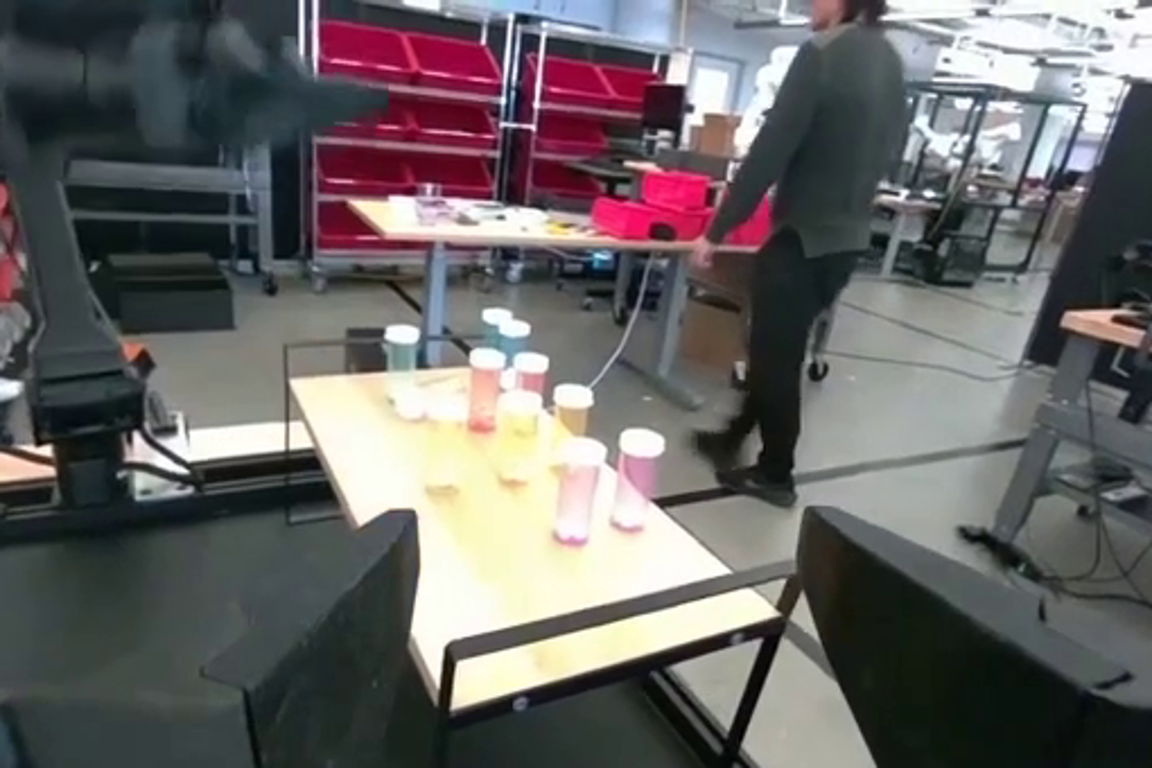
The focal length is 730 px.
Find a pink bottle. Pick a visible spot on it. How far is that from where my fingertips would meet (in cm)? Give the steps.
Where the fingertips would meet: at (607, 534), depth ≈ 10.9 cm
Pink bottle: at (640, 441), depth ≈ 45.0 cm
Forward = object depth − fingertip depth = 45.0 − 10.9 = 34.1 cm
Right of the fingertips ≈ 5.3 cm
Down from the fingertips ≈ 0.1 cm
Total distance = √(forward² + right² + down²) = √(34.1² + 5.3² + 0.1²) = 34.5 cm
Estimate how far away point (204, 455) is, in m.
0.747
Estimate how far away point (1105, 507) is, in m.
2.507
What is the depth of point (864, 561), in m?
0.088
